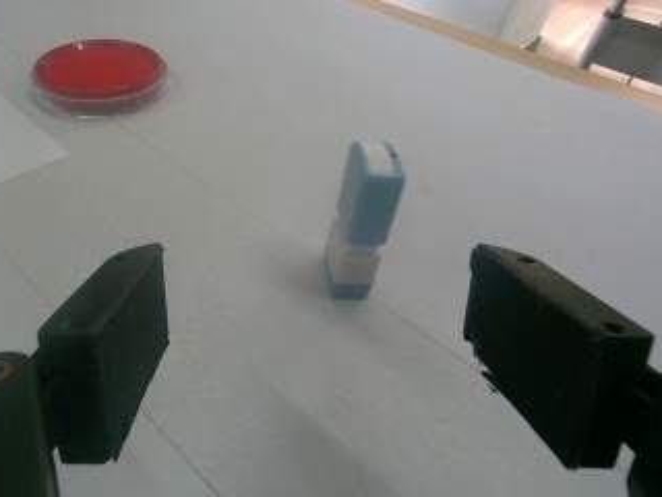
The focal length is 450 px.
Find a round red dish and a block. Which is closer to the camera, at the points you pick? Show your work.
Round red dish: pixel (98, 77), depth ≈ 27.1 cm
Block: pixel (373, 181), depth ≈ 14.4 cm
Depths: 14.4 < 27.1
Answer: block
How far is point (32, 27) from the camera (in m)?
0.344
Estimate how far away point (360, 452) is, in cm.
14.2
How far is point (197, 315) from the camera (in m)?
0.172
